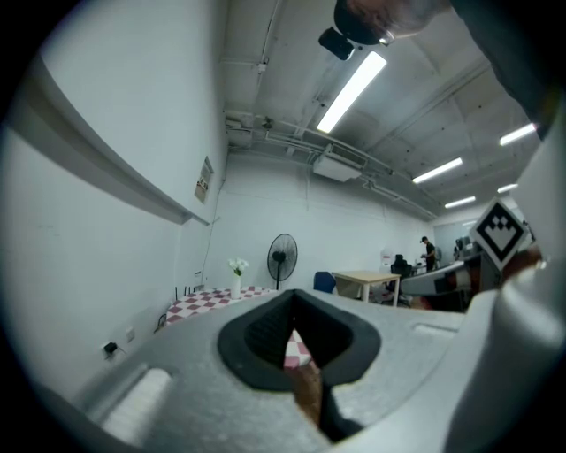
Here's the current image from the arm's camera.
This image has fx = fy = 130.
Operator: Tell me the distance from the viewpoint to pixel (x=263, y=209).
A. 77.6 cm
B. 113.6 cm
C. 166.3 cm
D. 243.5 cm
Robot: D. 243.5 cm
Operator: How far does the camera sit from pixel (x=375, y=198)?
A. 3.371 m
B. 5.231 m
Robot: A. 3.371 m
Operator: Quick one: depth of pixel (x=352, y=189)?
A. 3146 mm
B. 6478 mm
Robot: A. 3146 mm
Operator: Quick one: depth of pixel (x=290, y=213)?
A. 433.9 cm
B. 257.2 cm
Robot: B. 257.2 cm
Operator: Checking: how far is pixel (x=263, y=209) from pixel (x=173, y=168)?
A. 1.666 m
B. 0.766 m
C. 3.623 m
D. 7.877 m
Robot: A. 1.666 m
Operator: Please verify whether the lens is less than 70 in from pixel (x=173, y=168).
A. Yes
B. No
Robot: A. Yes
